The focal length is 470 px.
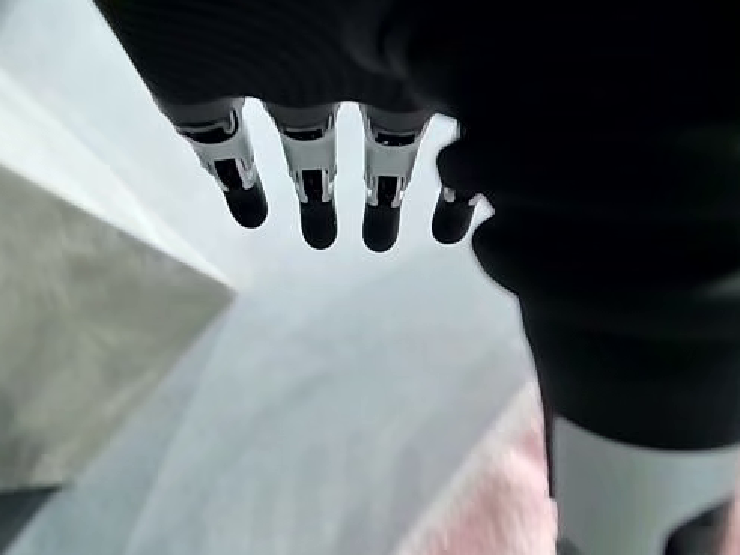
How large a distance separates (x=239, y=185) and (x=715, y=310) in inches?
5.11

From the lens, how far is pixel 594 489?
0.065 meters

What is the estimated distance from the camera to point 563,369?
0.202 ft

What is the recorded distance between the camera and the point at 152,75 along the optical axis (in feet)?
0.279

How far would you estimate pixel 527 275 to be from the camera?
0.198 ft

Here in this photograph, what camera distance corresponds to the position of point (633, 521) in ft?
0.210

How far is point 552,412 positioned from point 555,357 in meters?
0.012

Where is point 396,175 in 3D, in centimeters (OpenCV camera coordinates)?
(0.8, -3.3, 15.6)

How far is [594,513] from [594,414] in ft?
0.062

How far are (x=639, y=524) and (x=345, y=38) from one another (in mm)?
78

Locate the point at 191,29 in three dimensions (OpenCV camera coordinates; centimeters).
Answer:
(-2.6, -3.6, 7.1)

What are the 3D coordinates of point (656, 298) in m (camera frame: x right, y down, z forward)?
(0.030, 0.002, 0.051)

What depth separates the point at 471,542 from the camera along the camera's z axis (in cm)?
22.4

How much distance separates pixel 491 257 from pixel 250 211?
11.6cm

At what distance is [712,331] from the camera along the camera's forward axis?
0.050m

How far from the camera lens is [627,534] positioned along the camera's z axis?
0.066 m

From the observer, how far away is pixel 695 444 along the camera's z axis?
55 mm
